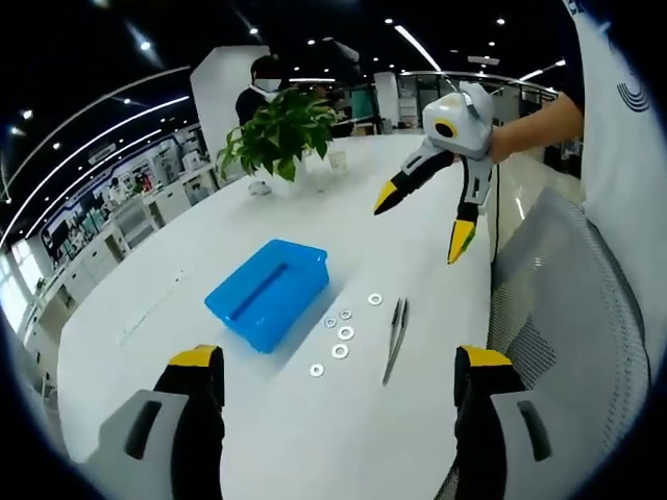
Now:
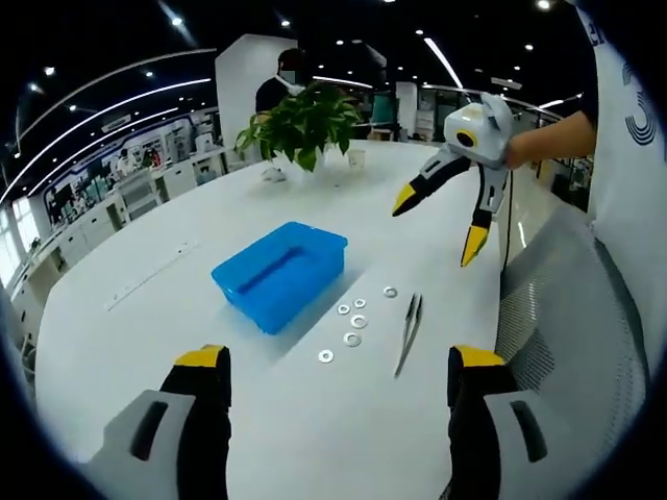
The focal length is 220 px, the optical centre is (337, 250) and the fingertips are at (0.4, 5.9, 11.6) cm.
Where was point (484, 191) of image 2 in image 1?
[468, 183]
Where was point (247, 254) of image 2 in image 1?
[237, 277]
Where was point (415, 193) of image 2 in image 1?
[396, 190]
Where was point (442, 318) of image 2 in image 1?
[431, 320]
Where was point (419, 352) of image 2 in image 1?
[408, 358]
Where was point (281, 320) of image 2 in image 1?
[273, 338]
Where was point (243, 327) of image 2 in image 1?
[239, 349]
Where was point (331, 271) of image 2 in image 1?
[317, 284]
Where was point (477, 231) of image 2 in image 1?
[463, 225]
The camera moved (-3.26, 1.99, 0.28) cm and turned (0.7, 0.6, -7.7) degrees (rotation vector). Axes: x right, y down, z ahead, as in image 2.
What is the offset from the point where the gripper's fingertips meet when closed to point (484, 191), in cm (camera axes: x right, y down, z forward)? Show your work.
Match in image 1: (468, 183)
Lens distortion: too large to triangulate
Estimated depth ≈ 21.5 cm
Right of the camera ≈ 17.6 cm
Down from the camera ≈ -7.2 cm
Offset = (right, down, depth) − fingertips = (17.6, -7.2, 21.5) − (0.4, 5.9, 11.6) = (17.2, -13.1, 9.9) cm
If I closed now, would that point be between the fingertips? no
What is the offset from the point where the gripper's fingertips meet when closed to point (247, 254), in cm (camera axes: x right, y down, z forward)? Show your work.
Match in image 1: (237, 277)
Lens distortion: too large to triangulate
Estimated depth ≈ 31.1 cm
Right of the camera ≈ -13.5 cm
Down from the camera ≈ 0.6 cm
Offset = (right, down, depth) − fingertips = (-13.5, 0.6, 31.1) − (0.4, 5.9, 11.6) = (-13.9, -5.3, 19.5) cm
If I closed now, would that point be between the fingertips? no
